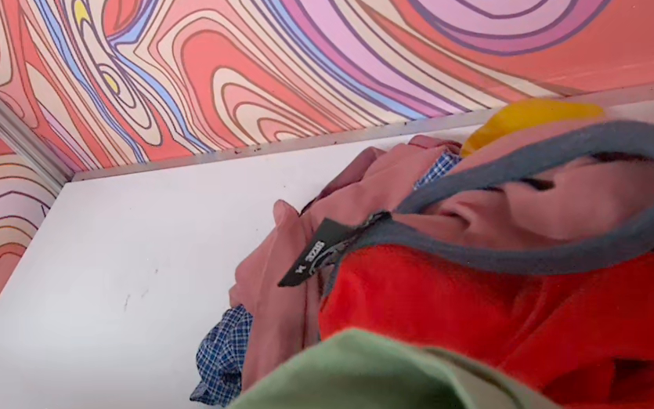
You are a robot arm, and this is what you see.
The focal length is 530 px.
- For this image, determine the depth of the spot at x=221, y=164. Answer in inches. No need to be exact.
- 27 inches
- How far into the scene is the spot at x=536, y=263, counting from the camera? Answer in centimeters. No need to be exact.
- 23 centimeters
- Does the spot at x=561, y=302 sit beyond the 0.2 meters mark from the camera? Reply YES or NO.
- YES
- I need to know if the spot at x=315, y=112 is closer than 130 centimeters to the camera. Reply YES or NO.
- YES
